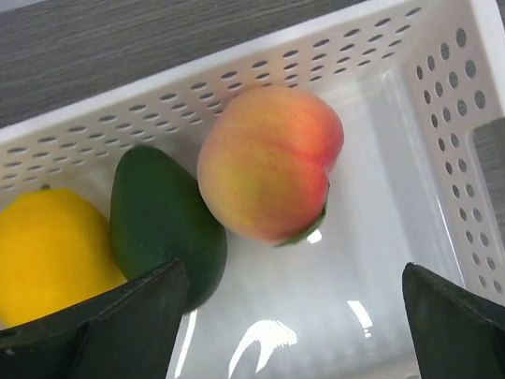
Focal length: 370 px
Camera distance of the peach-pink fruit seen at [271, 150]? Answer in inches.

6.3 in from the camera.

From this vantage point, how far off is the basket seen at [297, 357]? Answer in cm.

24.8 cm or so.

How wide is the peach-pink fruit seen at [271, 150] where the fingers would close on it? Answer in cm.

It measures about 6.1 cm.

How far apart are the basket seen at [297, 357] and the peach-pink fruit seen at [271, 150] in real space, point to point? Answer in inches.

The distance is about 5.9 in.

